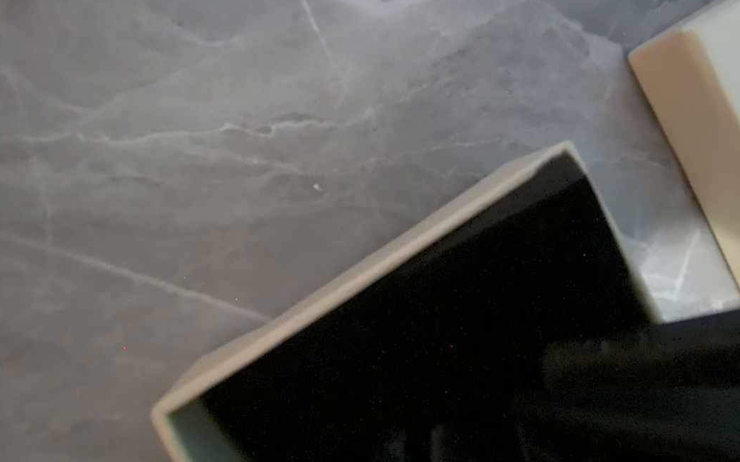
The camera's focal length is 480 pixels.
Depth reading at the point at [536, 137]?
Depth: 12.6 cm.
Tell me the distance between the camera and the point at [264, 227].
Roughly 11.6 cm.
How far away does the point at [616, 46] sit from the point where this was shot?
About 12.9 cm.
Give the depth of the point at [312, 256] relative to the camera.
Close to 11.7 cm.
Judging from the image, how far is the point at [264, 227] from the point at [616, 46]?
Roughly 10.9 cm in a straight line.
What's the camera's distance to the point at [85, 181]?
Close to 11.1 cm.
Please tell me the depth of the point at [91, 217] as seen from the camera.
Approximately 11.1 cm.
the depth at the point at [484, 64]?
12.3 cm, roughly.
